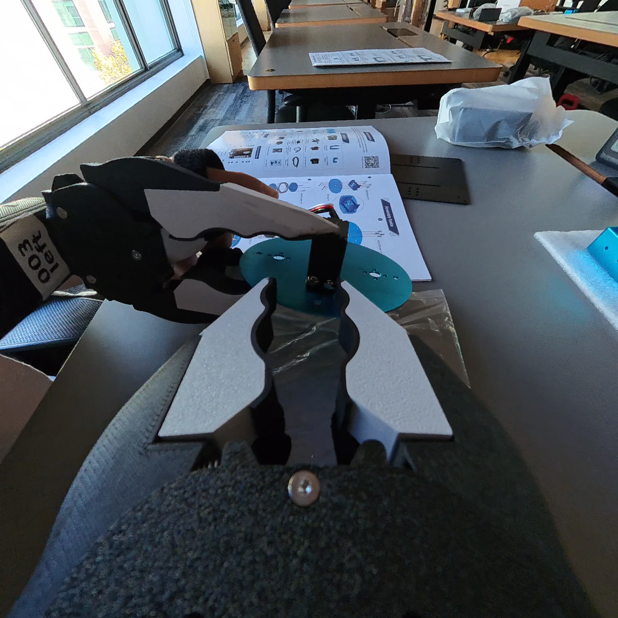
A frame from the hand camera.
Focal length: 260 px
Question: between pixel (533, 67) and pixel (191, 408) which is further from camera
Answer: pixel (533, 67)

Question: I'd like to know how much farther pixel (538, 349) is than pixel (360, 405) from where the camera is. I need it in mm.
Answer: 130

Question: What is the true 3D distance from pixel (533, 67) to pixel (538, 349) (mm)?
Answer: 4775

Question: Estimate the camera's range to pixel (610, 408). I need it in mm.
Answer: 170

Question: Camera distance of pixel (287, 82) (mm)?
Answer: 779

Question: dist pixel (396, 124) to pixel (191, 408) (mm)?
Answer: 611

